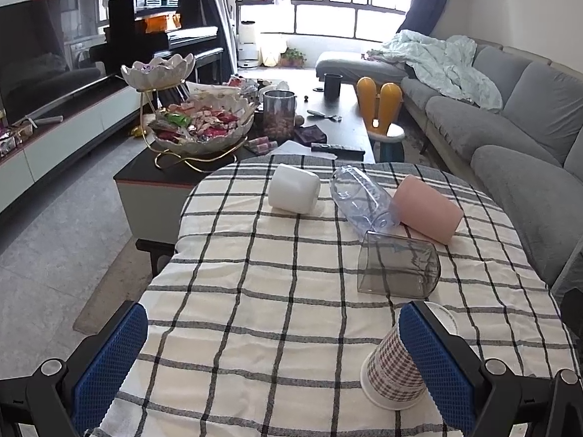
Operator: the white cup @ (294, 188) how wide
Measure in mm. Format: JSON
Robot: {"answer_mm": 74}
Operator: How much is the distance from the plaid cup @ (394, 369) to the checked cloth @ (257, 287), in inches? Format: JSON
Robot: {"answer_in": 7.5}
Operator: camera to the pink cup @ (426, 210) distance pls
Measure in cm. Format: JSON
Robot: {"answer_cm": 40.6}
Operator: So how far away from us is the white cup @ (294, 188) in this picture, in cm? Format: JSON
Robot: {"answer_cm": 44.1}
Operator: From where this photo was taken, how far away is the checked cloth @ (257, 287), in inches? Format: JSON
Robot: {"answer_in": 14.0}
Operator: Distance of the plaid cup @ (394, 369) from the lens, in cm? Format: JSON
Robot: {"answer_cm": 21.4}
